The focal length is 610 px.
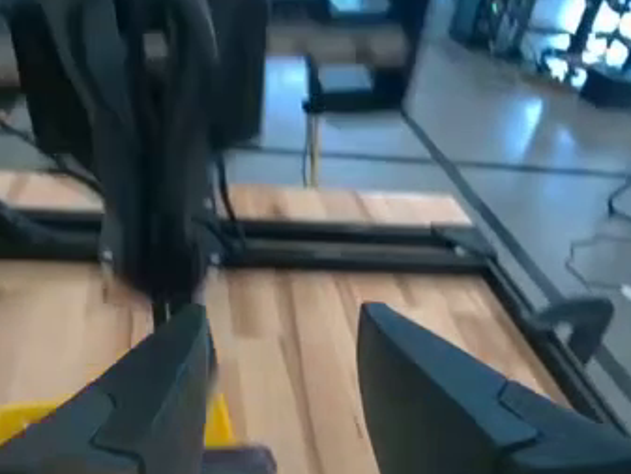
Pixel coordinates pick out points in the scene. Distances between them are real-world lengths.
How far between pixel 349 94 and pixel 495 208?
109.02 inches

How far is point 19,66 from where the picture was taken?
16.6cm

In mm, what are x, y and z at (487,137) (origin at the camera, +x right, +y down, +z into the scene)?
(970, -572, 3630)

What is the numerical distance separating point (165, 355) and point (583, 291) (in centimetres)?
256.0

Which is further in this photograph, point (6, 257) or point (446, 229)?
point (446, 229)

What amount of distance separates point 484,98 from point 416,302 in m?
3.886

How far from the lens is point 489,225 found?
274.2cm

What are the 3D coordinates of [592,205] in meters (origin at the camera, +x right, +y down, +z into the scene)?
(1.308, -0.155, 3.097)

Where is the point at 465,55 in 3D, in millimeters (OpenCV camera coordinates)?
(1215, -1502, 5184)

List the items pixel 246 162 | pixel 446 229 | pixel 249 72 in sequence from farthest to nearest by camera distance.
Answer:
pixel 246 162 → pixel 446 229 → pixel 249 72

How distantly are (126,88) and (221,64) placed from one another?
3.3 centimetres

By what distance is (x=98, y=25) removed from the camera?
0.155 m

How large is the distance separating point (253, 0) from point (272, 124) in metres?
3.094

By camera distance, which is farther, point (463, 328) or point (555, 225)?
point (555, 225)

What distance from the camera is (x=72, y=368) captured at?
48.6cm

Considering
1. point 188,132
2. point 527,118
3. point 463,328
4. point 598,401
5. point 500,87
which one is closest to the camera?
point 188,132

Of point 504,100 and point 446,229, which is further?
point 504,100

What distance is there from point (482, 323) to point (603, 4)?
4866 millimetres

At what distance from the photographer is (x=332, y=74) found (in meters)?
0.222

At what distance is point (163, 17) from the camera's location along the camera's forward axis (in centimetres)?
16.2

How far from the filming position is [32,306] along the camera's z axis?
1.752 feet

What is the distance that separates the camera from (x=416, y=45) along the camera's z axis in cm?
21.1

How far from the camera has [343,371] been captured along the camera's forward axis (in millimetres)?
550
